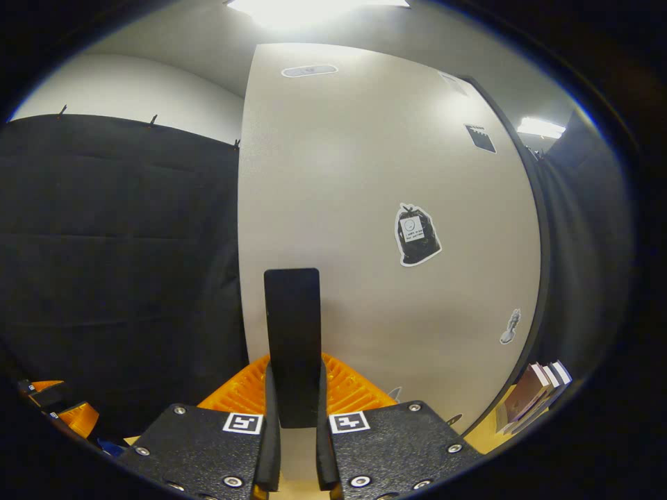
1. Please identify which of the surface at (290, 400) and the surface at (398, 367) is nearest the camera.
the surface at (290, 400)
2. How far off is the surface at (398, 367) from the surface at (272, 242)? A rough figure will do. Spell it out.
fifteen centimetres
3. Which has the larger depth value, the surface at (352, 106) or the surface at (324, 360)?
the surface at (352, 106)
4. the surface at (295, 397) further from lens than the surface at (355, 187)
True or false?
false
